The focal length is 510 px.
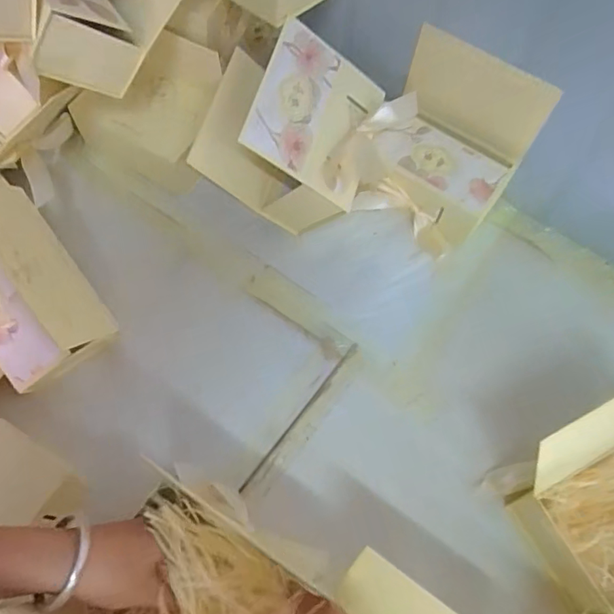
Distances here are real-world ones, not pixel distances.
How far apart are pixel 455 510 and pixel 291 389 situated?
0.19 metres

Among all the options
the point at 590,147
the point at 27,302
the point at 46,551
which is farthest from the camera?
the point at 590,147

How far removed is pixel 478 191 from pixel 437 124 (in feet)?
0.32

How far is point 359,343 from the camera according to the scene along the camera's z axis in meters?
0.54

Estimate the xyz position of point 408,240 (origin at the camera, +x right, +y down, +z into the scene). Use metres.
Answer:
(0.117, -0.077, 0.597)

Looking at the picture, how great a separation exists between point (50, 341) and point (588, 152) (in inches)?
22.80

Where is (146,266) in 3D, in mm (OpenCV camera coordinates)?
(-188, -47, 600)

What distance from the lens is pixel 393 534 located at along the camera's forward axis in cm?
46.1

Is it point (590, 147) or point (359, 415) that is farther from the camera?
point (590, 147)

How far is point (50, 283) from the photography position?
1.440ft

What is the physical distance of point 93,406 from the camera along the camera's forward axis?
20.07 inches

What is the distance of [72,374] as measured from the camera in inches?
20.56

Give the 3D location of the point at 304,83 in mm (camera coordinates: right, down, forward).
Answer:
(-2, -225, 516)

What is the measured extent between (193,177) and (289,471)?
0.34 metres

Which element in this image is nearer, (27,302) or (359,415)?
(27,302)

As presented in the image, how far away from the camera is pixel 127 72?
507 millimetres

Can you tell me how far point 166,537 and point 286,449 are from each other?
0.15 metres

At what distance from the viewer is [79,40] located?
0.46 meters

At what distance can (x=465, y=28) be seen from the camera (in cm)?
52.6

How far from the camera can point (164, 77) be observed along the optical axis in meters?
0.60

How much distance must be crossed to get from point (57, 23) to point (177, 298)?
0.28 metres

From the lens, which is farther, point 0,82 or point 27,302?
point 0,82

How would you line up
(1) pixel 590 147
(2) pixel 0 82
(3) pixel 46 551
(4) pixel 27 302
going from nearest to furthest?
1. (3) pixel 46 551
2. (4) pixel 27 302
3. (2) pixel 0 82
4. (1) pixel 590 147
